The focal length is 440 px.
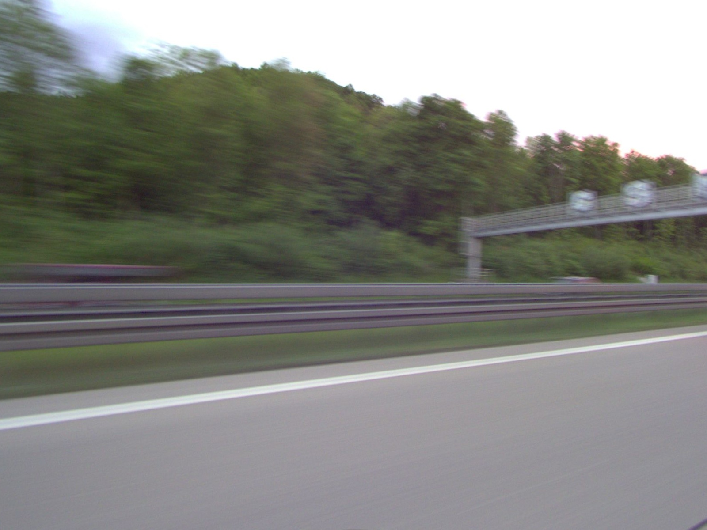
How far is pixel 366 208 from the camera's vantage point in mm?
58818

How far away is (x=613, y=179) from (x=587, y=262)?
931 inches

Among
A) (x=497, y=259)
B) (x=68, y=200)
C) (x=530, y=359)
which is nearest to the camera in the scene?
(x=530, y=359)

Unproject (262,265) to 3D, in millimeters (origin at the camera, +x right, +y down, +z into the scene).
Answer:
(-6829, 20, 32721)

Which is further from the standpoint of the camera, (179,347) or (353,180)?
(353,180)

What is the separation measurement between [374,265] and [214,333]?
1260 inches

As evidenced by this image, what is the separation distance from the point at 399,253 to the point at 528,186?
4234cm

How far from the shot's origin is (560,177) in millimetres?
68205

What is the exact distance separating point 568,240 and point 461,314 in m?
58.0

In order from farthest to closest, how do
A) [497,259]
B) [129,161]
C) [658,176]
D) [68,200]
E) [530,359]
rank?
[658,176] → [497,259] → [129,161] → [68,200] → [530,359]

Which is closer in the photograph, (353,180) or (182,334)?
(182,334)

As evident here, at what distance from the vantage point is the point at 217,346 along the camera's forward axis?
22.5 feet

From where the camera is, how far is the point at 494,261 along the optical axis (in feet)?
152

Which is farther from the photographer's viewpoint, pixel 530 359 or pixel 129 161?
pixel 129 161

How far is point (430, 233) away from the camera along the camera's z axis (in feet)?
158

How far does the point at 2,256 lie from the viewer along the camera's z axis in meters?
26.0

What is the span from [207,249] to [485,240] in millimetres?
31953

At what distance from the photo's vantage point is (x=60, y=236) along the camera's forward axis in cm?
2635

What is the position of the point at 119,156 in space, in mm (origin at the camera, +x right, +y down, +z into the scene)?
(-18479, -8280, 34702)

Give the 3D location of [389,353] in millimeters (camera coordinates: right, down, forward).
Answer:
(620, 1433, 7351)

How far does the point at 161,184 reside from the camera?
38424mm

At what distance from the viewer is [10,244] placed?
28618 millimetres

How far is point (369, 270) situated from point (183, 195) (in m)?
19.3
